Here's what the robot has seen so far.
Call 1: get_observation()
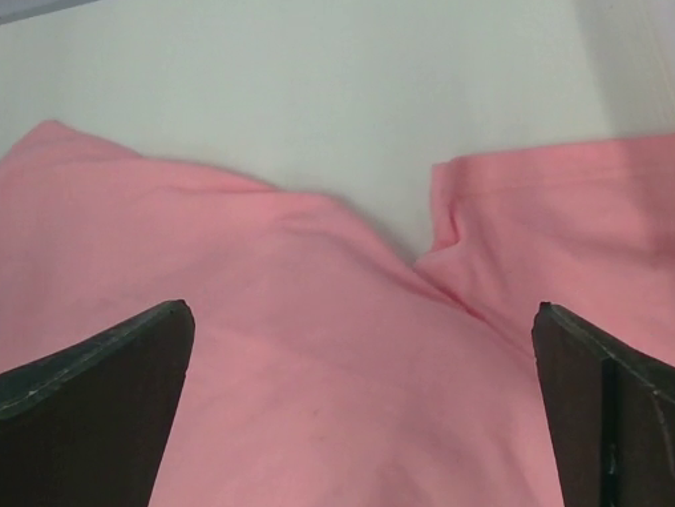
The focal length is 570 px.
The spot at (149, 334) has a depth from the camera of 128 mm.
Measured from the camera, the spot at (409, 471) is 323 mm away.
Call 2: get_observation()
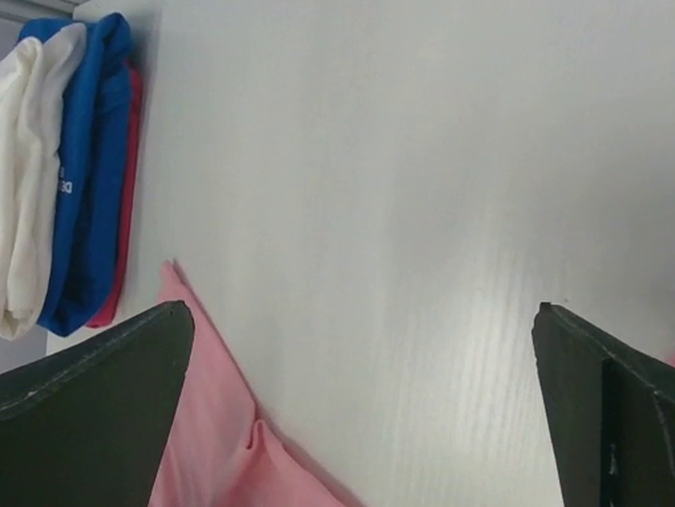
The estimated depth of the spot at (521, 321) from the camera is 180 mm.
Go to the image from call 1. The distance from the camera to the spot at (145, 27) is 454 mm.
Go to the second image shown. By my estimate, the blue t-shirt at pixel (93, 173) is 419 mm from the camera.
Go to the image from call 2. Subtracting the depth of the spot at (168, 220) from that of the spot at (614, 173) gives -231 mm.
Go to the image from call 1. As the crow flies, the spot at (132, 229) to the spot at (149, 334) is 311 mm.
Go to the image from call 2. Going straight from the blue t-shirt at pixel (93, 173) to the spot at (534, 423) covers 356 mm.
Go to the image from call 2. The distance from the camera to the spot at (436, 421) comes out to 207 mm.
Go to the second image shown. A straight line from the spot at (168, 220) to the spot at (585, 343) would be 328 mm long.
